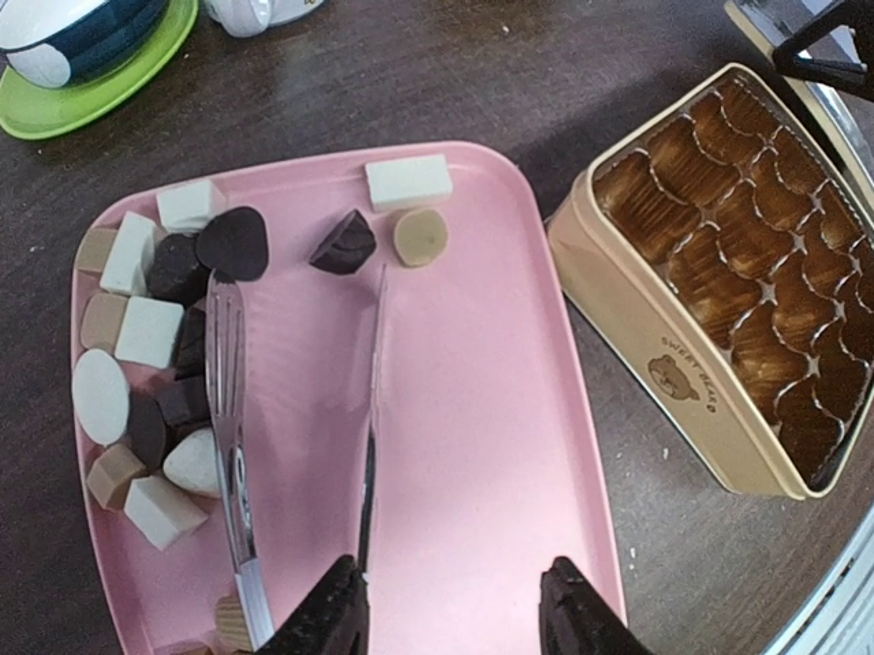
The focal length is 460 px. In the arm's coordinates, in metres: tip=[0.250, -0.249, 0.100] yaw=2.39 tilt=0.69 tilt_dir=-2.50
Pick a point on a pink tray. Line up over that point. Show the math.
Pink tray: pixel (489, 478)
Spot straight below the gripper: (420, 524)
Error right in the picture ~ 0.029 m
Error up in the picture ~ 0.019 m
Picture right, in the arm's axes = (cos(yaw), sin(yaw)) = (cos(2.39), sin(2.39)) = (-0.731, 0.683)
Picture up, in the arm's axes = (-sin(yaw), cos(yaw)) = (-0.683, -0.731)
Move = error right * picture right + error up * picture up = 0.029 * (-0.731, 0.683) + 0.019 * (-0.683, -0.731) = (-0.034, 0.006) m
Target = tip + move = (0.250, -0.249) + (-0.034, 0.006) = (0.216, -0.243) m
Length of the move = sqrt((-0.034)**2 + 0.006**2) = 0.035 m
Lined up already (within 0.02 m)? 0.035 >= 0.02, so no
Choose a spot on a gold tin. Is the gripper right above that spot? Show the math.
Gold tin: pixel (712, 242)
Spot straight below the gripper: (420, 524)
Error right in the picture ~ 0.119 m
Error up in the picture ~ 0.114 m
Picture right, in the arm's axes = (cos(yaw), sin(yaw)) = (cos(2.39), sin(2.39)) = (-0.731, 0.683)
Picture up, in the arm's axes = (-sin(yaw), cos(yaw)) = (-0.683, -0.731)
Move = error right * picture right + error up * picture up = 0.119 * (-0.731, 0.683) + 0.114 * (-0.683, -0.731) = (-0.165, -0.002) m
Target = tip + move = (0.250, -0.249) + (-0.165, -0.002) = (0.085, -0.251) m
Length of the move = sqrt((-0.165)**2 + (-0.002)**2) = 0.165 m
Lined up (within 0.02 m)? 0.165 >= 0.02, so no
